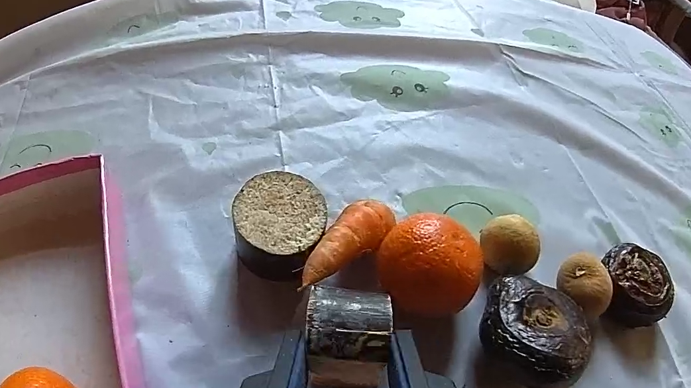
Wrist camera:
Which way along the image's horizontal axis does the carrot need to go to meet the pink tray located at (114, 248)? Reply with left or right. left
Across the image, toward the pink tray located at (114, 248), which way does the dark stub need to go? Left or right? left
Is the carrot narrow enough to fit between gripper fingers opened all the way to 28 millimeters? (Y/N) Y.
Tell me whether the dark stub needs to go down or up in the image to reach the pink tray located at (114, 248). up
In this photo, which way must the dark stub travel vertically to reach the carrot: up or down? up
